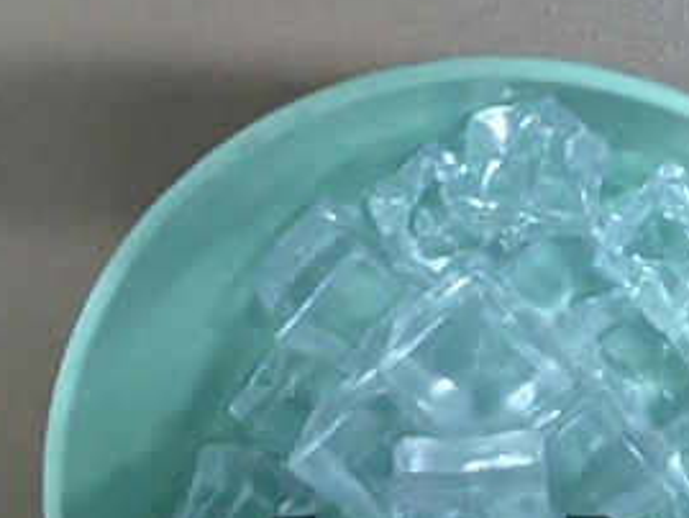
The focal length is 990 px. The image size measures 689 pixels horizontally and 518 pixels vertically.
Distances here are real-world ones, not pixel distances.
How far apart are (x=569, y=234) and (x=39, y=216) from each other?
10.4 cm

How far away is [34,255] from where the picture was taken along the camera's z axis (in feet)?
0.668

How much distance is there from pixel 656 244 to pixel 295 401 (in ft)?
0.221

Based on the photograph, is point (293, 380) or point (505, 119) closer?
point (505, 119)

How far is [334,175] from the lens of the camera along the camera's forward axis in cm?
16.1

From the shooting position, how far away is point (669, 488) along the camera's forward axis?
16.7cm

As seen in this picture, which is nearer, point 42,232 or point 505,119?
point 505,119

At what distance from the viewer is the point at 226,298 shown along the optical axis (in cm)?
16.9

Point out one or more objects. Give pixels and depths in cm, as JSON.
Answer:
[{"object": "bowl", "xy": [142, 357], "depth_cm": 16.3}]

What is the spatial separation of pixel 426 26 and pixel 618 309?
0.063m

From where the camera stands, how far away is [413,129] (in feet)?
0.504

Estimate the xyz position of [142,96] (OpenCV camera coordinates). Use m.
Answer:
(-0.037, -0.031, 0.193)

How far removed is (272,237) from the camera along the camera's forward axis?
0.546 feet

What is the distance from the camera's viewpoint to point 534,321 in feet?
0.542

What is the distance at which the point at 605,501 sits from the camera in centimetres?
16.7

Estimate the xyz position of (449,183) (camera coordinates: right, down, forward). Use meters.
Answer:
(0.017, -0.012, 0.160)

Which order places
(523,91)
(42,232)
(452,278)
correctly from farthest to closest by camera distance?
(42,232) > (452,278) > (523,91)

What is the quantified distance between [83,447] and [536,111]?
86 mm
